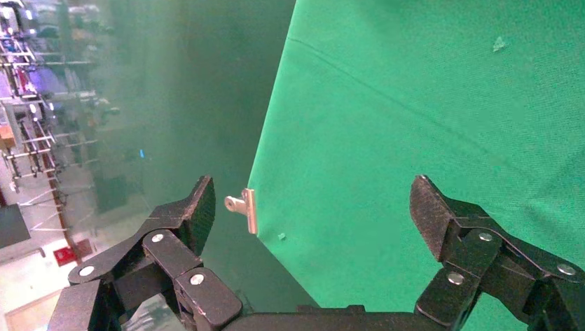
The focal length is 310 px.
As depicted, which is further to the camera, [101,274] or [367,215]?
[367,215]

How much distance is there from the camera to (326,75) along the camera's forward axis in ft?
1.00

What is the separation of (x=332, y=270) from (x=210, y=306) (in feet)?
1.09

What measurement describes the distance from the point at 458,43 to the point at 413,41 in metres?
0.03

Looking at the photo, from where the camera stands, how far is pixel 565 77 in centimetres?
18.5

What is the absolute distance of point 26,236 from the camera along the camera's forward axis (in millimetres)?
3502

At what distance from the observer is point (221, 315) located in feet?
0.24

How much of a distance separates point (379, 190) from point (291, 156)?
0.12 meters

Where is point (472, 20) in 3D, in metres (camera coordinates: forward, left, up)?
(0.209, -0.124, 0.100)

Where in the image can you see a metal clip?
(243, 208)

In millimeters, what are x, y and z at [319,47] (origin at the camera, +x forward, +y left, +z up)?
(300, -26, 116)

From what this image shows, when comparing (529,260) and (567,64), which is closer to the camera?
(529,260)

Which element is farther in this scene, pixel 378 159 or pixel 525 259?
pixel 378 159

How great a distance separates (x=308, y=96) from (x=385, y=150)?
10.1 cm

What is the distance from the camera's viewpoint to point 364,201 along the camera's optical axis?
1.044ft

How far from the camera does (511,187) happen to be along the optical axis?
0.727 ft

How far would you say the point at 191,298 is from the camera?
0.259ft

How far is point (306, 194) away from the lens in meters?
0.38
